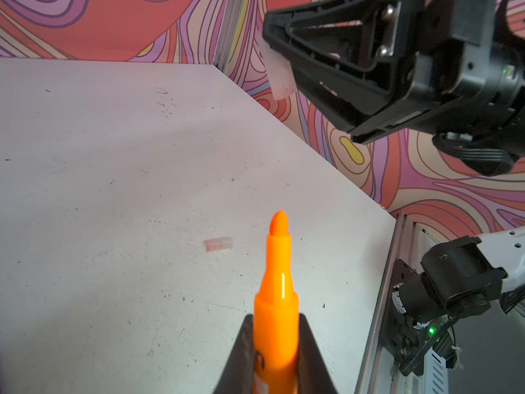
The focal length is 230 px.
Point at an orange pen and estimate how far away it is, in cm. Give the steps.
Position in the image: (277, 327)
Edge pixels: (254, 308), (298, 309)
Span in the image = √((298 − 254)² + (309 − 308)²) = 44 px
Physical span ≈ 1.4 cm
Distance = focal length × physical span / span in the image = 230 × 1.4 / 44 = 7.3 cm
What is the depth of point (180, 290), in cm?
26.2
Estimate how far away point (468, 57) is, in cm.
10.1
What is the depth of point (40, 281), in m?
0.215
